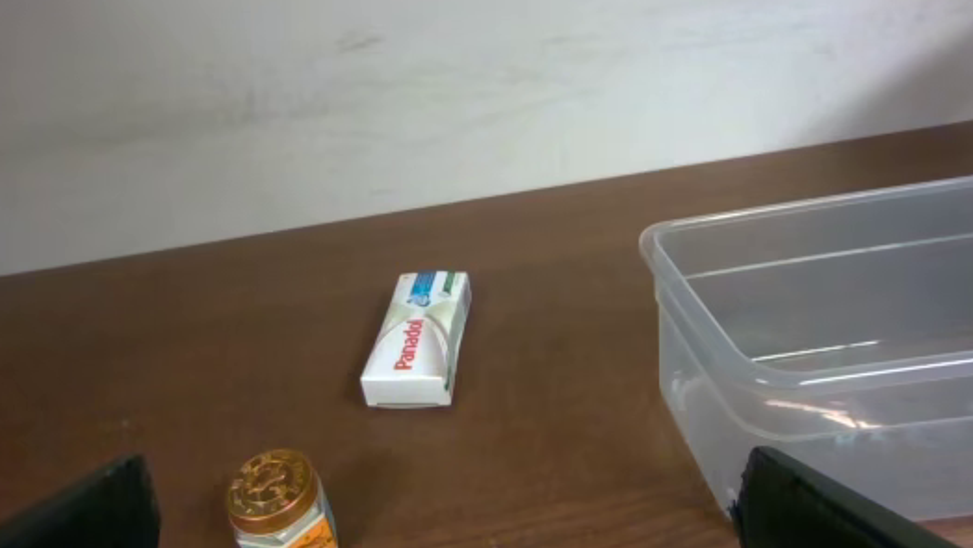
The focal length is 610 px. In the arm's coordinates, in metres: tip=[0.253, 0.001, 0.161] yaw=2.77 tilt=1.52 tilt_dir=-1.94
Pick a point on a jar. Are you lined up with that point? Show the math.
Jar: pixel (279, 511)
Where the gripper would land if lowered vertically: below the picture
Offset right in the picture ≈ -0.088 m
Offset up in the picture ≈ 0.102 m
Picture right, in the arm's axes = (cos(yaw), sin(yaw)) = (cos(2.77), sin(2.77)) = (-0.932, 0.363)
Picture up, in the arm's axes = (-sin(yaw), cos(yaw)) = (-0.363, -0.932)
Move = offset right · picture right + offset up · picture up = -0.088 · (-0.932, 0.363) + 0.102 · (-0.363, -0.932) = (0.045, -0.127) m
Target = tip + move = (0.253, 0.001) + (0.045, -0.127) = (0.298, -0.126) m
Distance to move = √(0.045² + (-0.127)²) = 0.135 m
Lined up (within 0.02 m)? 0.135 ≥ 0.02, so no
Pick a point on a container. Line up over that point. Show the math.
Container: pixel (853, 303)
Where the gripper would land if lowered vertically: below the picture
Offset right in the picture ≈ 0.212 m
Offset up in the picture ≈ 0.221 m
Picture right, in the arm's axes = (cos(yaw), sin(yaw)) = (cos(2.77), sin(2.77)) = (-0.932, 0.363)
Picture up, in the arm's axes = (-sin(yaw), cos(yaw)) = (-0.363, -0.932)
Move = offset right · picture right + offset up · picture up = 0.212 · (-0.932, 0.363) + 0.221 · (-0.363, -0.932) = (-0.278, -0.129) m
Target = tip + move = (0.253, 0.001) + (-0.278, -0.129) = (-0.025, -0.128) m
Distance to move = √((-0.278)² + (-0.129)²) = 0.306 m
Lined up already (within 0.02 m)? 0.306 ≥ 0.02, so no
